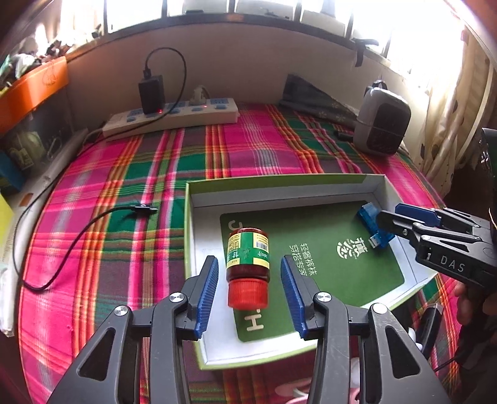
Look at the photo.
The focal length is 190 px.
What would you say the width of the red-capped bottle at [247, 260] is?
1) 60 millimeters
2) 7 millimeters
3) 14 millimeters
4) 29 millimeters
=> 4) 29 millimeters
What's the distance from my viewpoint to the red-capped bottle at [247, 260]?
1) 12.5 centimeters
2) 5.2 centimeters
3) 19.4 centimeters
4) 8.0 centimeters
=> 1) 12.5 centimeters
